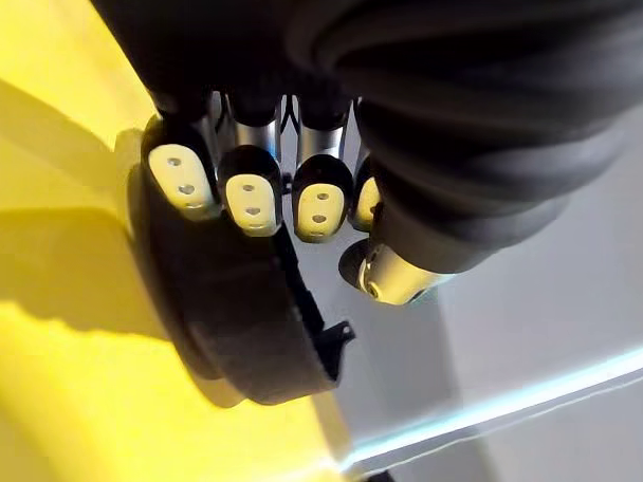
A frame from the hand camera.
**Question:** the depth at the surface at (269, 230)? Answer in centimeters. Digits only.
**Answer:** 11.8

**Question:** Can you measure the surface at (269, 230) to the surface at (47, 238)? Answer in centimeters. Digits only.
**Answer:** 6.4

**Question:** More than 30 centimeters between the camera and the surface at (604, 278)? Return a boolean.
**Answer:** True

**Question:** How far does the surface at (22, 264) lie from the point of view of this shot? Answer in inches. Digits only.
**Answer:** 3.5

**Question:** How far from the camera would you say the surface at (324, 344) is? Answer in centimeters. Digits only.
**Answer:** 13.6

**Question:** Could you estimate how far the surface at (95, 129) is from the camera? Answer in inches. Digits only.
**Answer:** 4.1

